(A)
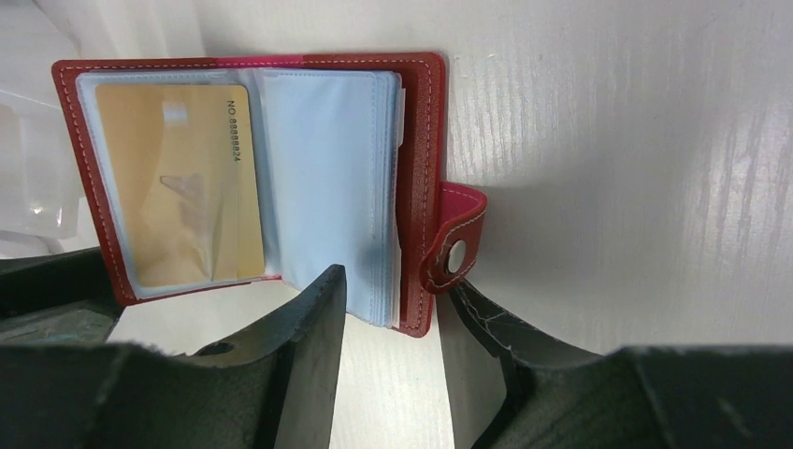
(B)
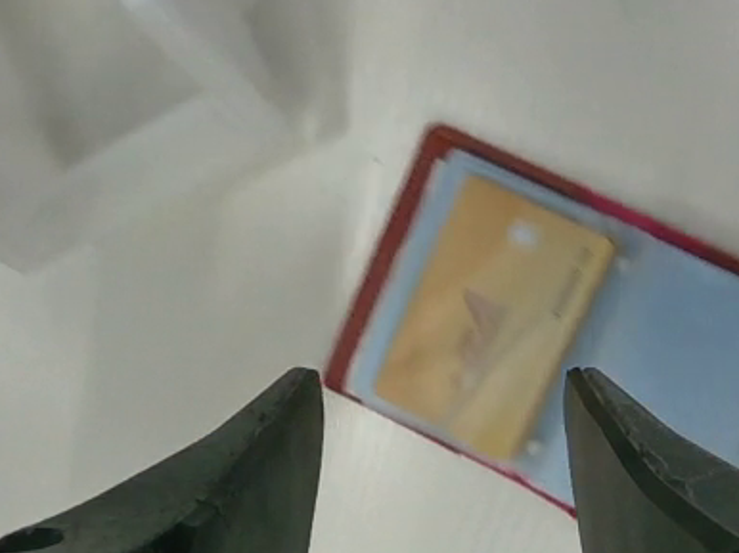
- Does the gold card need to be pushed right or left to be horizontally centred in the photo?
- left
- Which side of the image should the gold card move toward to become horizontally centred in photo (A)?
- right
